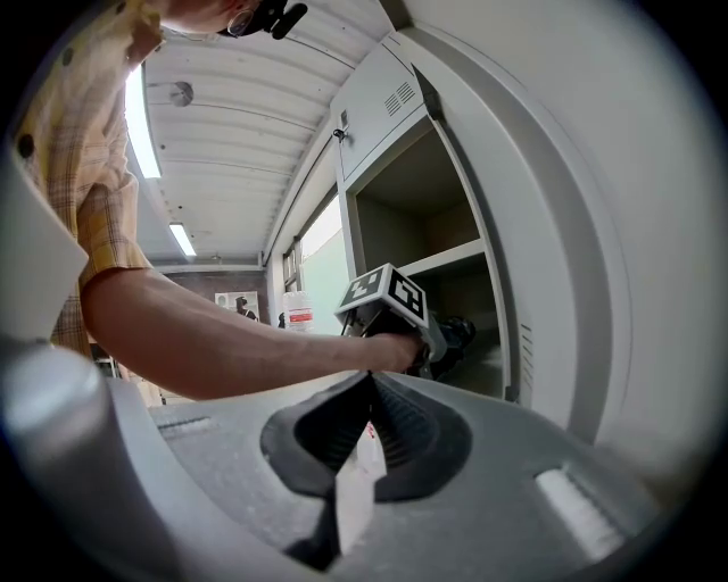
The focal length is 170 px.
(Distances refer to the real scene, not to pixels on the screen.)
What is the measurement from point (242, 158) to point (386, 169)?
89.76 inches

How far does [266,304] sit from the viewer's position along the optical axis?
4041 mm

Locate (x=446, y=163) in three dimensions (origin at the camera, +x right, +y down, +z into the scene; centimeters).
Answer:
(18.1, -28.2, 31.5)

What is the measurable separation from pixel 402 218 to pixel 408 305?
0.44 m

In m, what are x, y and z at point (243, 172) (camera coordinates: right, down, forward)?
(-1.559, -1.488, 1.671)

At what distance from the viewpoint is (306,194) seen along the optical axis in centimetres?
203.2

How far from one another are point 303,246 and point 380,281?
323.1cm

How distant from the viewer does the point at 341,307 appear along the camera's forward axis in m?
0.19

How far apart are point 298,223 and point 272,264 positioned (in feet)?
4.79

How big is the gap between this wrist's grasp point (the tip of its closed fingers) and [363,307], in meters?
0.07

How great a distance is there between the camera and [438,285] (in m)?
0.63

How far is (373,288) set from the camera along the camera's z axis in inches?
6.82

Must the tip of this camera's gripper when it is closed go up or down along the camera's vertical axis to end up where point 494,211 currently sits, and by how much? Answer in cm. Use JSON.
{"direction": "up", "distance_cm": 13.7}

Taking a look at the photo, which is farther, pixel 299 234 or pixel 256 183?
pixel 299 234

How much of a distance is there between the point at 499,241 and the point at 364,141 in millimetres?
360

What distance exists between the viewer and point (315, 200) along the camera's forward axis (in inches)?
86.67

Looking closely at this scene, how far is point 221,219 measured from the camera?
2397 mm

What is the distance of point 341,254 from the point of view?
190.3 centimetres

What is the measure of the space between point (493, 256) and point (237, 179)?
9.222 ft

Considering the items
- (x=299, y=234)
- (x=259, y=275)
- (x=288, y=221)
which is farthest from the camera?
(x=259, y=275)

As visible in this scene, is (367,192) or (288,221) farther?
(288,221)

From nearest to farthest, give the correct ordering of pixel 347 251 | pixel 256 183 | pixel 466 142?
pixel 466 142
pixel 347 251
pixel 256 183

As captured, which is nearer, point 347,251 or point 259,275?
point 347,251

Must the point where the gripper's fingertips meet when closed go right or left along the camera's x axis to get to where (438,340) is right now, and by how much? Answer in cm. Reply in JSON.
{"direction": "right", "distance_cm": 8.7}

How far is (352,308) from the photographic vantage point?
176 mm

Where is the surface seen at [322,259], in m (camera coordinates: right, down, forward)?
(-0.602, -0.397, 2.313)

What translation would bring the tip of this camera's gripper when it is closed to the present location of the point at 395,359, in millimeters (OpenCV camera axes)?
(34, 13, 45)
